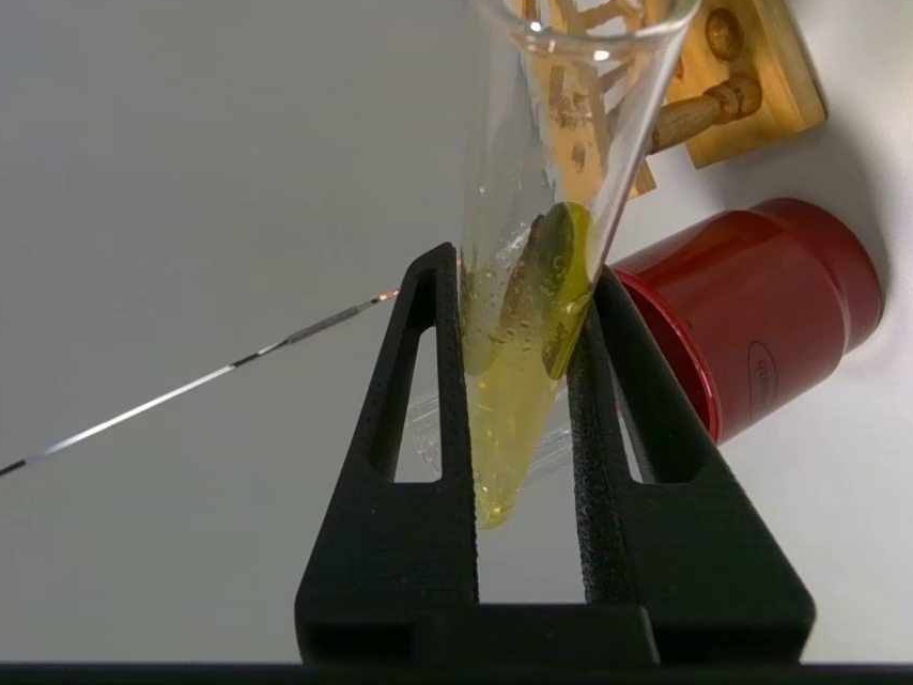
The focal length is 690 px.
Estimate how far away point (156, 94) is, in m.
0.39
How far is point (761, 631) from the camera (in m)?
0.07
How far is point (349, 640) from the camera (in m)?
0.07
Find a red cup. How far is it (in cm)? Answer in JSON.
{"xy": [757, 293], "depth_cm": 24.6}
